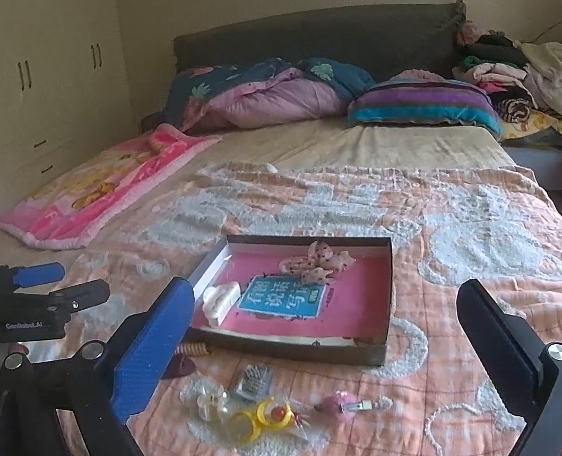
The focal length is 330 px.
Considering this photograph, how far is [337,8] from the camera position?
1.861 metres

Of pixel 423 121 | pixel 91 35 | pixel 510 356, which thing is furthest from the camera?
pixel 91 35

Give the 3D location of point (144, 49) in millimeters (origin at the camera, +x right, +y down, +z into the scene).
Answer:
(-1300, -1559, 2451)

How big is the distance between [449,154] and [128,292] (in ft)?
3.021

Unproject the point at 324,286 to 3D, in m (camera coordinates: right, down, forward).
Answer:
(0.064, 0.089, 0.485)

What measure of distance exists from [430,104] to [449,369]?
1099mm

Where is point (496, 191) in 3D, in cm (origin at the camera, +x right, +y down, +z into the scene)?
(49.1, -7.3, 62.6)

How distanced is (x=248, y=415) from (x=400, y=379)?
171 millimetres

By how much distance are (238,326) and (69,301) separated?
286 millimetres

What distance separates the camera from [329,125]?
1.360 meters

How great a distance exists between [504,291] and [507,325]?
1.321 feet

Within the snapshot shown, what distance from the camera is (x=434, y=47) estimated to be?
1.647m

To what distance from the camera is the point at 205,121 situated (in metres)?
1.490

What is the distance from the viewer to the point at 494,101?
1256 mm

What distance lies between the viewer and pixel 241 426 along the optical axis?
0.300 m

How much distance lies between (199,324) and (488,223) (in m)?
0.543

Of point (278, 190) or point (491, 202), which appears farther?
point (278, 190)

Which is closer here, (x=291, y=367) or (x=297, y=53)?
(x=291, y=367)

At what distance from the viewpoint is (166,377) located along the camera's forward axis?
38.1 cm

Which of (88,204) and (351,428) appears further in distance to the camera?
(88,204)

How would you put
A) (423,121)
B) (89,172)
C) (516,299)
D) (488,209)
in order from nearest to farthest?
1. (516,299)
2. (488,209)
3. (423,121)
4. (89,172)

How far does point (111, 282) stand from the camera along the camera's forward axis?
1.896 ft

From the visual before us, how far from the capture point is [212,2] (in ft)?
6.914
